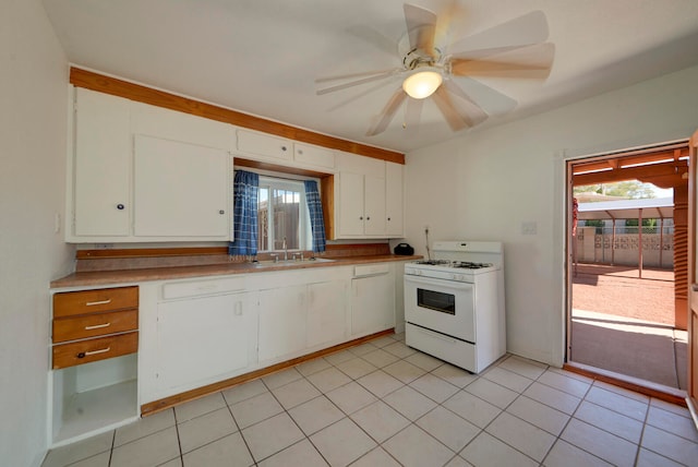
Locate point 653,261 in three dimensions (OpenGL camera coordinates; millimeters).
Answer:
(8247, -752, -7156)

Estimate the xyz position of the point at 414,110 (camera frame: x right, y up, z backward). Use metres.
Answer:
(0.52, 0.96, -2.07)

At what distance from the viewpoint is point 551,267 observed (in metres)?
2.53

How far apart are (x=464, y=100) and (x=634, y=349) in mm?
3145

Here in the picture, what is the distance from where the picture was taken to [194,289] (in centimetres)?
204

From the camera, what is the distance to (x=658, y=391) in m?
2.02

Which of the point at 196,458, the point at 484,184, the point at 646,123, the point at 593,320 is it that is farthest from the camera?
the point at 593,320

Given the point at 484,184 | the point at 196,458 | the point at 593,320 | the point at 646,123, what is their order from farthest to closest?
the point at 593,320, the point at 484,184, the point at 646,123, the point at 196,458

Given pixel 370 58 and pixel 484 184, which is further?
pixel 484 184

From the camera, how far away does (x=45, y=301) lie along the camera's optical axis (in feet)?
4.91

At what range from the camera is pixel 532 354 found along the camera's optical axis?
8.65ft

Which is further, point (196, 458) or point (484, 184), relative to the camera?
point (484, 184)

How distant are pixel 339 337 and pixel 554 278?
2.19 m

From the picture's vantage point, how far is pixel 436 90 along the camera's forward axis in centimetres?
173

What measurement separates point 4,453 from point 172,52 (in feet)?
7.21

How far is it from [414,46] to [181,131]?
1.97 metres

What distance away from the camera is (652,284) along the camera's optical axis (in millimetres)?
5590

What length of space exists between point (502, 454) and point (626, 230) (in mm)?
9584

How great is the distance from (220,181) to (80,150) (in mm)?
922

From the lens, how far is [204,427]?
1748mm

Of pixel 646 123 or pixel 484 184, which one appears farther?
pixel 484 184

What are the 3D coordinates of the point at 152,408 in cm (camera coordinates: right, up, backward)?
(-140, -124, -188)

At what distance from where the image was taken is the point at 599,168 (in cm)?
341
